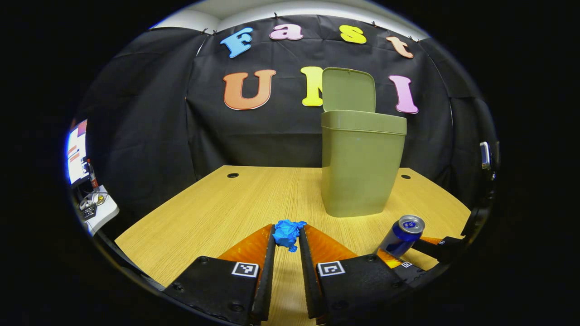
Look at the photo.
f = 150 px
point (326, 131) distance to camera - 336 mm
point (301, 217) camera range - 338 mm
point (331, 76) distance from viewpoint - 347 mm
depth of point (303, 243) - 100 mm
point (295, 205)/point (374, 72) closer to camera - Point (295, 205)
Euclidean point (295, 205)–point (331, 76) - 453 mm
